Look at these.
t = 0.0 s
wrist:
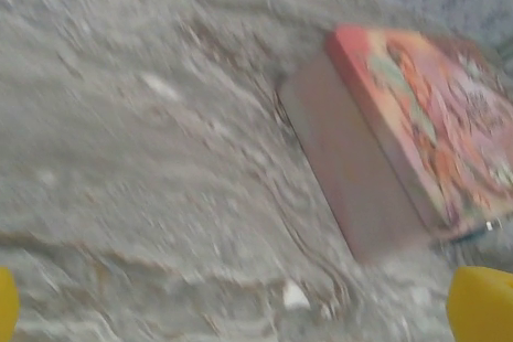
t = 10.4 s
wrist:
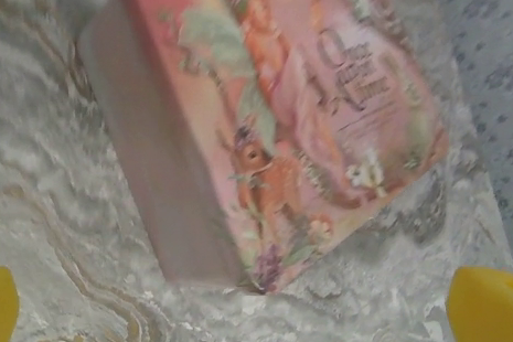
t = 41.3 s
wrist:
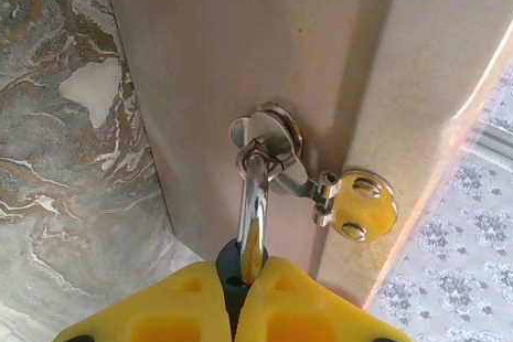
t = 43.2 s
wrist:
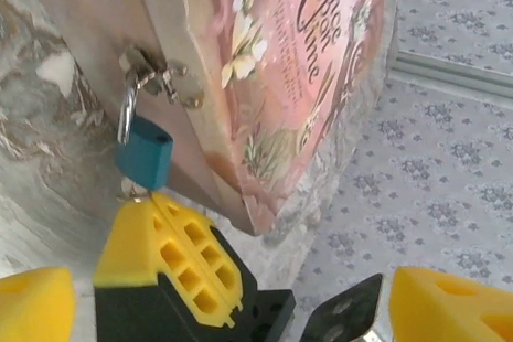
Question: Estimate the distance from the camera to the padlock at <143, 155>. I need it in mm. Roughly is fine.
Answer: 173 millimeters

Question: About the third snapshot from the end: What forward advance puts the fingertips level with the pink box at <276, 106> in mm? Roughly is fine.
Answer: 155 millimeters

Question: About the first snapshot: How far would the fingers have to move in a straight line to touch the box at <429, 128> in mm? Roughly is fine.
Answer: 287 millimeters

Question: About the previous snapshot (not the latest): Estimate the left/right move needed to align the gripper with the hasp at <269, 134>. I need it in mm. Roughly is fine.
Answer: right by 7 millimeters

